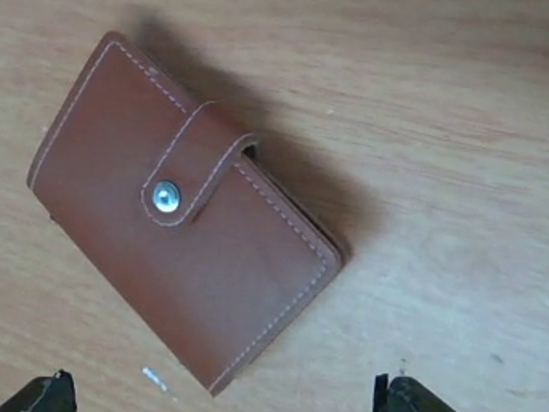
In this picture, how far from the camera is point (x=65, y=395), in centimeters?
8.7

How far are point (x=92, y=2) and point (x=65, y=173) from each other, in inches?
2.4

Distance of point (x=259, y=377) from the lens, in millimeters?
220

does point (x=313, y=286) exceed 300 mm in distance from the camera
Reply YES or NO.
NO

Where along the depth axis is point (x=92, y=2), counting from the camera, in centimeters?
21.5

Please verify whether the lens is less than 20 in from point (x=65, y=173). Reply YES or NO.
YES

